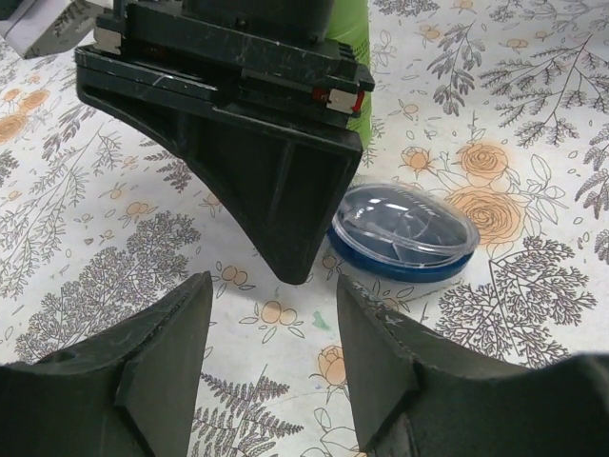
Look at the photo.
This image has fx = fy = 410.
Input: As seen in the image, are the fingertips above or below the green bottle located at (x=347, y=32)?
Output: below
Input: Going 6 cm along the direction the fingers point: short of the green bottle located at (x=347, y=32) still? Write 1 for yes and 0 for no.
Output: 1
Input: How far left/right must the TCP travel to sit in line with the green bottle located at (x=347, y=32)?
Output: right: 3.5 cm
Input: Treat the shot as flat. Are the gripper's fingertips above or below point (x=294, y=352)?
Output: above
